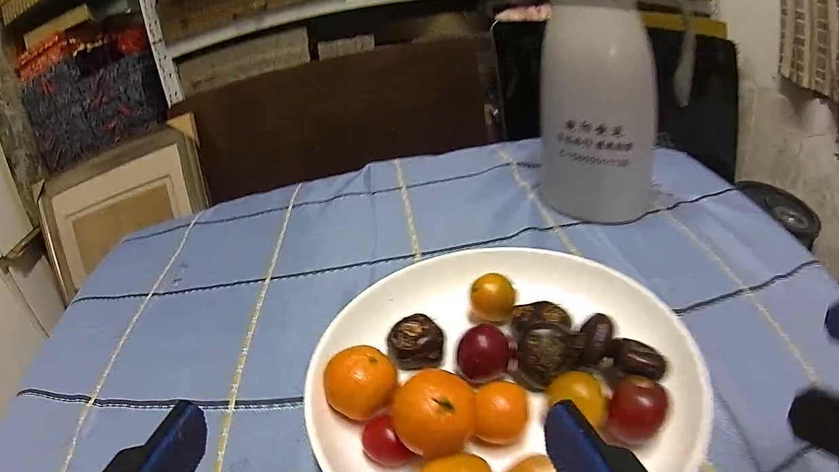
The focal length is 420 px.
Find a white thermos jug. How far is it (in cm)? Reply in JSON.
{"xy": [600, 93], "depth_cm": 33.2}
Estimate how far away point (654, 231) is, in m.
0.378
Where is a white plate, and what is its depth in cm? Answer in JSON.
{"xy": [434, 286], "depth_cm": 33.1}
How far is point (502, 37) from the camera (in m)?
0.952
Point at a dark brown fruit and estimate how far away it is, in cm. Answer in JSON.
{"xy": [415, 340], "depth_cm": 27.6}
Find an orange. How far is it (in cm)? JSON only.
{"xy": [359, 377], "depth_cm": 23.5}
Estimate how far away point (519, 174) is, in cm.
52.4
